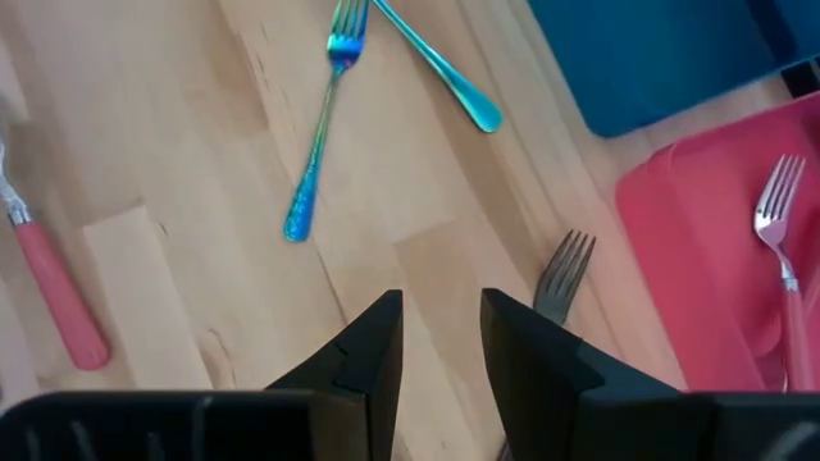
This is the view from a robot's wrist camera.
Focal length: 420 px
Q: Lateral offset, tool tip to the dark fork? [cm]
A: Right 9.5 cm.
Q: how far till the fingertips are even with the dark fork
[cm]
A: 16.2 cm.
